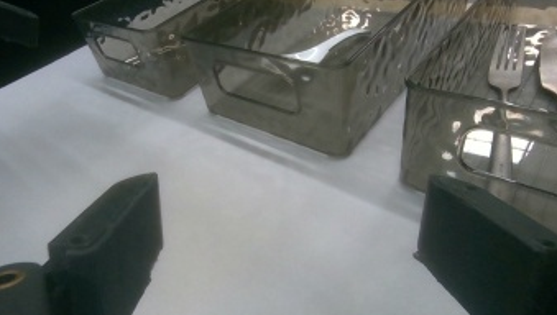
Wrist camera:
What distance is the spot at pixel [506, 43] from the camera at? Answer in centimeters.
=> Roughly 35 cm.
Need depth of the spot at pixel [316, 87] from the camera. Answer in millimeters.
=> Roughly 235 mm.
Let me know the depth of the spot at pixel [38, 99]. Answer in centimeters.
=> Roughly 42 cm.
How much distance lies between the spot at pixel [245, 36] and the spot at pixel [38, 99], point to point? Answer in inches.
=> Roughly 11 in.
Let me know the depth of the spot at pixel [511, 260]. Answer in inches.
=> Roughly 3 in.
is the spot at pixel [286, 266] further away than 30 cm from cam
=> No.
